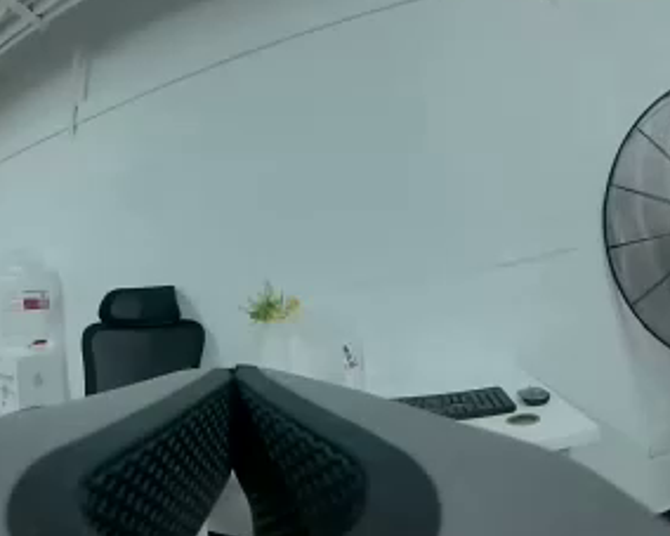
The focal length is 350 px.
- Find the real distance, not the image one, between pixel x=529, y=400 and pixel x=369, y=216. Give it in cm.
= 74.2
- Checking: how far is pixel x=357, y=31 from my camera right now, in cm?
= 127.7
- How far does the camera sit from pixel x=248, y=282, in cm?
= 132.4
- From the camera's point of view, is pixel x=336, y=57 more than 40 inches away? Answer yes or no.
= yes
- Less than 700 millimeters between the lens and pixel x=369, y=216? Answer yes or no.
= no
